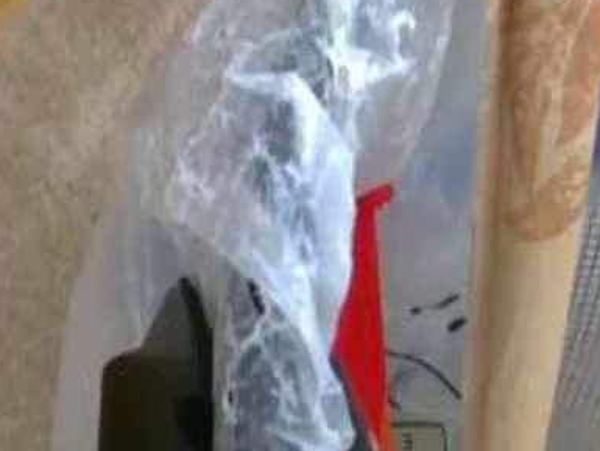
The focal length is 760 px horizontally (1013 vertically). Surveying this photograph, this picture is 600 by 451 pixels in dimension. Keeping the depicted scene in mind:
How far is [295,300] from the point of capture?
0.356ft

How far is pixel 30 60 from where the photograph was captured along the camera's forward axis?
609 millimetres

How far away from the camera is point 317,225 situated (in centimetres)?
11.2

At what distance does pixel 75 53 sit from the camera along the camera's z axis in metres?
0.63

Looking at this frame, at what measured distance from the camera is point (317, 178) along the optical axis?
0.11 meters
